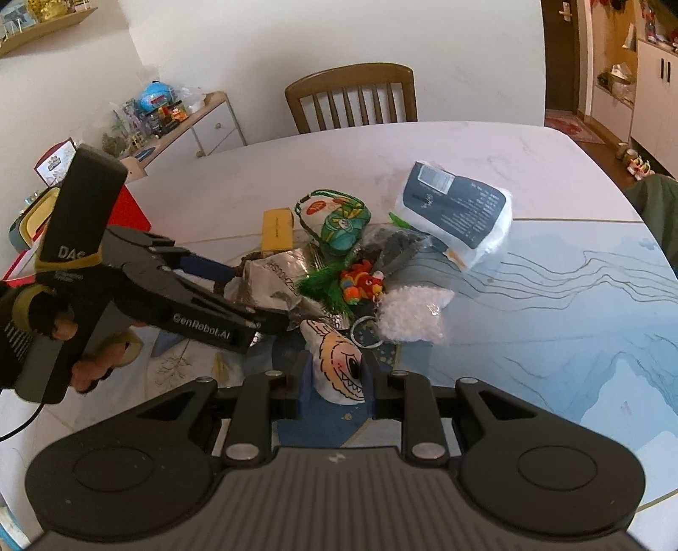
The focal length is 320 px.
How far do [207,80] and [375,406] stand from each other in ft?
4.627

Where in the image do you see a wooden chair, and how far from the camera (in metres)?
[352, 98], 1.002 metres

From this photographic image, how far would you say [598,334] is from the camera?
18.8 cm

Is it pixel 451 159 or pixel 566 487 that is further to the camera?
pixel 451 159

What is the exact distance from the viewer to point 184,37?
88.5cm

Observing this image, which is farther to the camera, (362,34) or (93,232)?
(362,34)

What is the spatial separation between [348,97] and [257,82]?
385 millimetres

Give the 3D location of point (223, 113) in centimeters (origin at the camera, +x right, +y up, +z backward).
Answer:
(-45.4, 68.5, -108.5)

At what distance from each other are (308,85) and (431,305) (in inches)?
39.99

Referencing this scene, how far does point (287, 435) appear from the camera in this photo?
20.5cm

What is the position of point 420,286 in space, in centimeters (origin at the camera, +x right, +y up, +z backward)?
(7.3, -0.2, -26.7)

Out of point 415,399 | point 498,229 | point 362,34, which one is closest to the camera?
point 415,399

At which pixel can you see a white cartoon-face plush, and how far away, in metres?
(339, 360), 0.125 metres

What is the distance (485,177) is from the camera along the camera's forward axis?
13.89 inches

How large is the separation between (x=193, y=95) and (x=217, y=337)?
123.4 cm

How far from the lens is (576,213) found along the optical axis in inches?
10.92

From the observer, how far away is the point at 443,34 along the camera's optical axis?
81.1 cm

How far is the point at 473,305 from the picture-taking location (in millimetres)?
241

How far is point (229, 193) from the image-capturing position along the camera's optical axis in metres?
0.476
